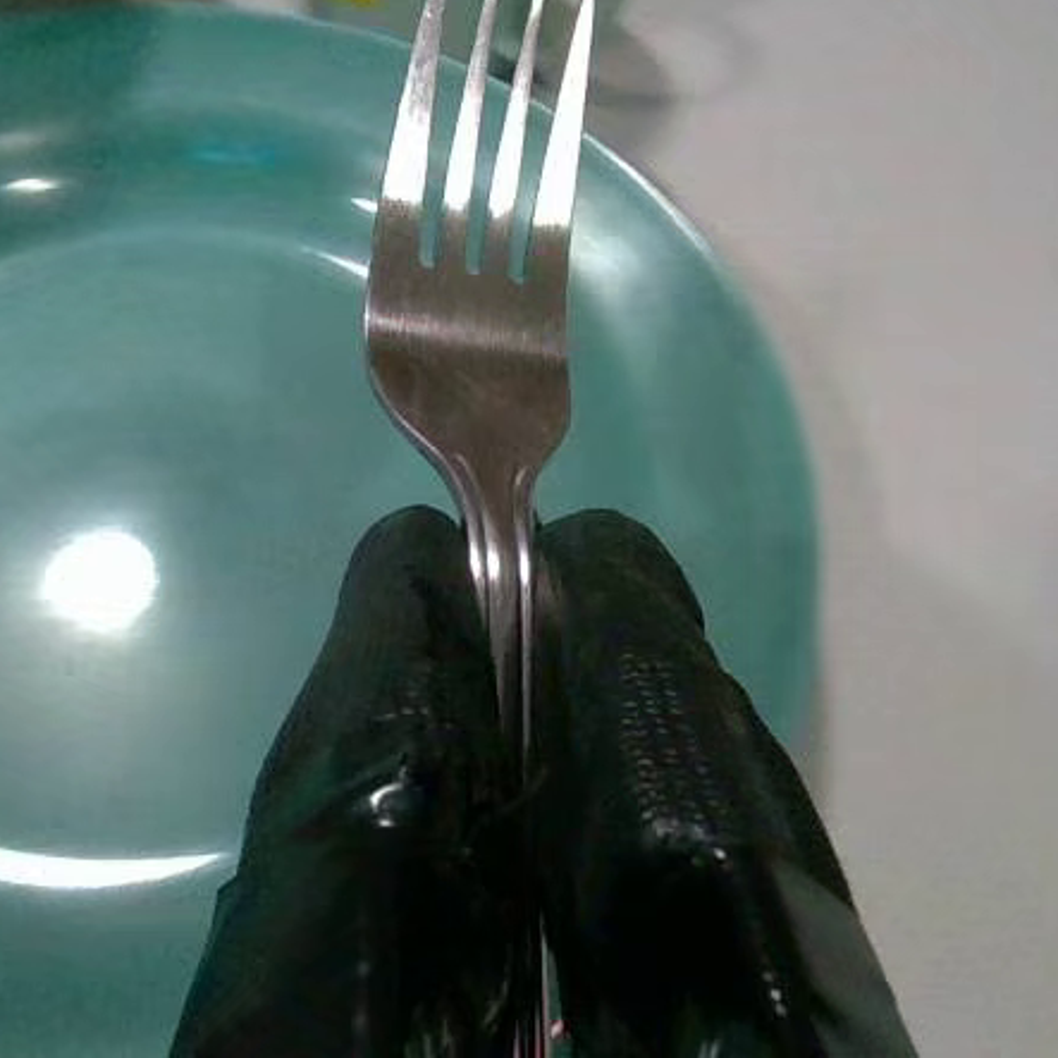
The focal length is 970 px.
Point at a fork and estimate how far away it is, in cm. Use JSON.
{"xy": [462, 318], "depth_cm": 11.6}
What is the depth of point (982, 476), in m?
0.19
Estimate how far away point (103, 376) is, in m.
0.19
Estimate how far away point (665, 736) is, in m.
0.06
